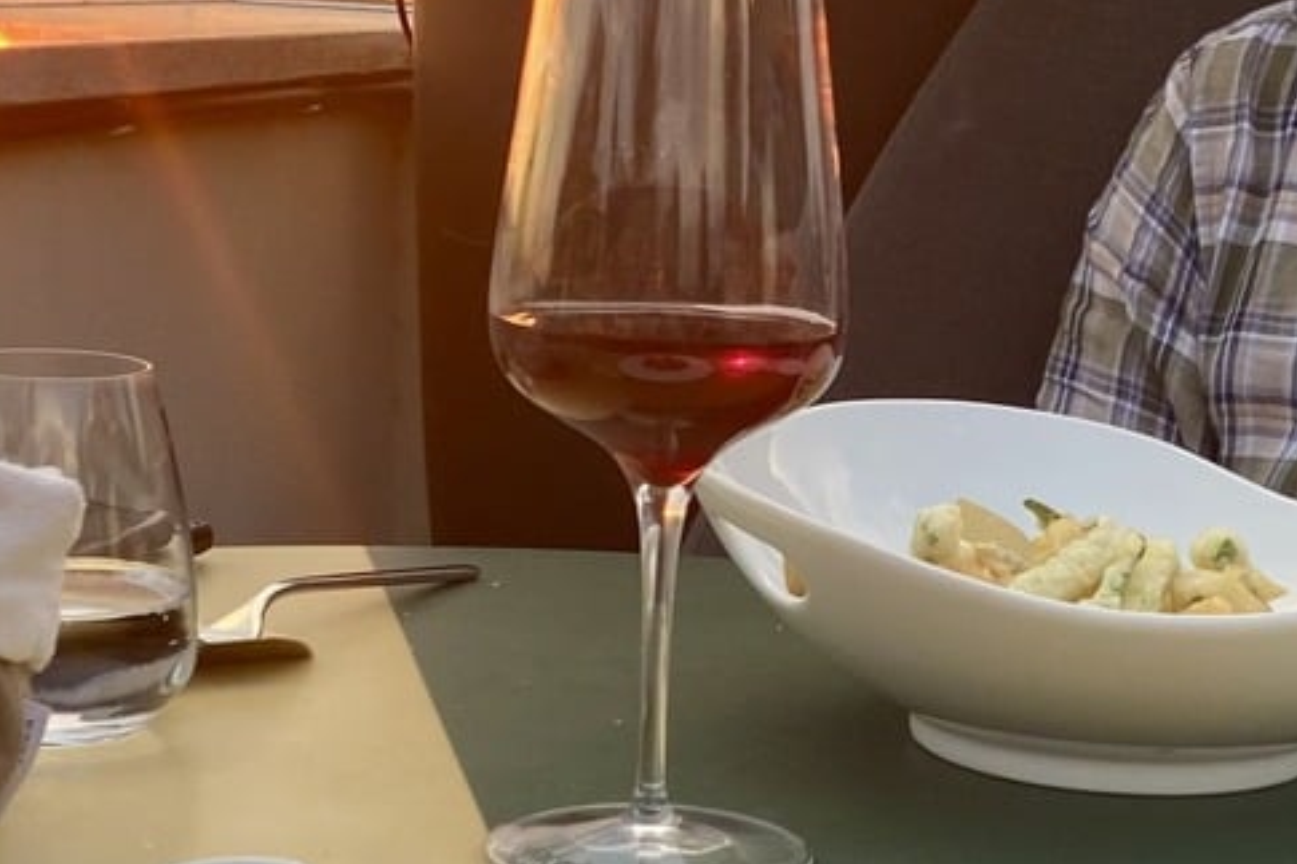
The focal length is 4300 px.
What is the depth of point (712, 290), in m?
0.971
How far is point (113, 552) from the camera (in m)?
1.082
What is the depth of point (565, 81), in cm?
96.7
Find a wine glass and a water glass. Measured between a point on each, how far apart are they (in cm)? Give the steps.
Wine glass: pixel (664, 298), depth ~ 97.2 cm
Water glass: pixel (116, 525), depth ~ 107.6 cm
Difference across the image ~ 14.1 cm
Depth difference = 107.6 - 97.2 = 10.4 cm
Straight-line distance = sqrt(difference across the image**2 + depth difference**2) = sqrt(14.1**2 + 10.4**2) = 17.5 cm
